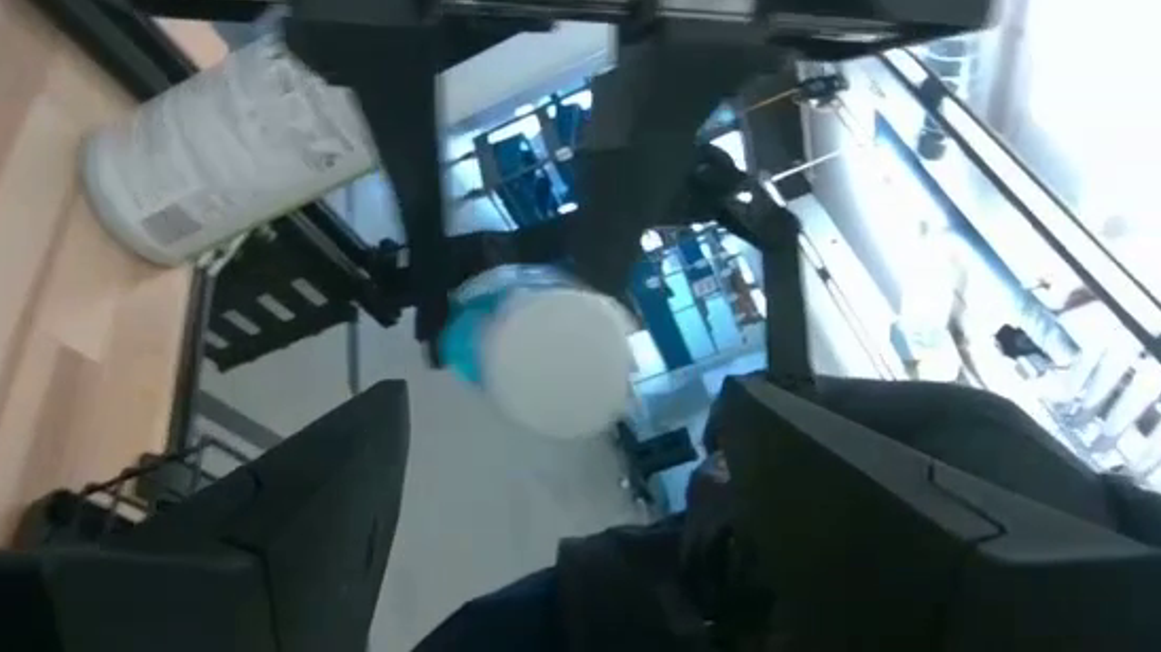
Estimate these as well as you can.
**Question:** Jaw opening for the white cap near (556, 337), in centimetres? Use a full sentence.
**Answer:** The width across the white cap near (556, 337) works out to 2.2cm.

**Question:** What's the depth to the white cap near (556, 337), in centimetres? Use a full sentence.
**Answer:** The range from the camera to the white cap near (556, 337) is 10.1cm.

